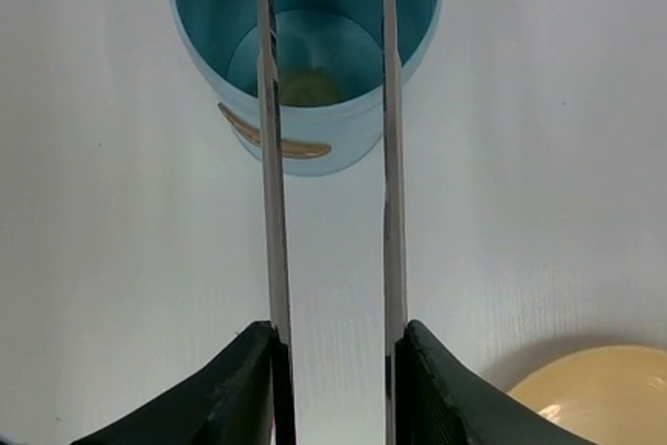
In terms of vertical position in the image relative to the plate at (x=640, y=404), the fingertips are further up.
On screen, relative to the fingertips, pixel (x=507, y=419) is lower.
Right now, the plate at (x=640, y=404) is 30.1 cm from the gripper tips.
